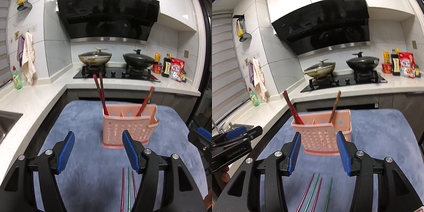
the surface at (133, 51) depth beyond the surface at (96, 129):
0.66 m
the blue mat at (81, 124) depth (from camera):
0.44 m
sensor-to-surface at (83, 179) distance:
0.24 m
